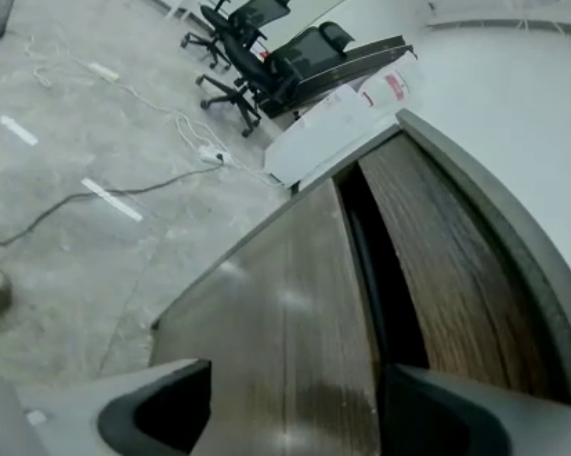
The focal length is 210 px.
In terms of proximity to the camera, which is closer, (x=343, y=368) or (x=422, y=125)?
(x=343, y=368)

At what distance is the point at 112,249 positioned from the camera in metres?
0.558

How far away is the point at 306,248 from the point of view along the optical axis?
0.502 feet

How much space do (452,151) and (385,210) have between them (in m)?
0.059

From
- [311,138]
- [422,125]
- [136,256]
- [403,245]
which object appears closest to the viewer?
[403,245]

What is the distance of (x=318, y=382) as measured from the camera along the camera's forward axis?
0.322ft

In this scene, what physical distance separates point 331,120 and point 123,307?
142.8 cm

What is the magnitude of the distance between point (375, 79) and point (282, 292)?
155.1cm

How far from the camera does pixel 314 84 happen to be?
6.457ft

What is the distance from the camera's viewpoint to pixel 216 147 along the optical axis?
1246 millimetres

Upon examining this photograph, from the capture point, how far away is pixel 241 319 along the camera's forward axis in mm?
146

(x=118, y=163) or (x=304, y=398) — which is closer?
(x=304, y=398)

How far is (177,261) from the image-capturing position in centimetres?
71.2

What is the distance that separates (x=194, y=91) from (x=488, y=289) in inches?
71.73

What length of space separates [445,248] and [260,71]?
1.570 meters

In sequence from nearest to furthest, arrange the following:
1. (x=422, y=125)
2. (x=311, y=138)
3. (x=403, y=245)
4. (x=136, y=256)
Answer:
1. (x=403, y=245)
2. (x=422, y=125)
3. (x=136, y=256)
4. (x=311, y=138)

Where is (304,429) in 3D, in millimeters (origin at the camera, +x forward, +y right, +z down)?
(84, 9, 112)

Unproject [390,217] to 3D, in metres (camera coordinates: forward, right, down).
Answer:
(0.128, 0.069, -0.008)

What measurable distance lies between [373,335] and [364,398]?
0.113 feet

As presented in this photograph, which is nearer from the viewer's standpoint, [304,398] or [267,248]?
[304,398]

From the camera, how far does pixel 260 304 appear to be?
145 millimetres

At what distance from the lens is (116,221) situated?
611 millimetres

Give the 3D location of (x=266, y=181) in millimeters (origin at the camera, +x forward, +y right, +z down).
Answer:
(1489, -138, -331)
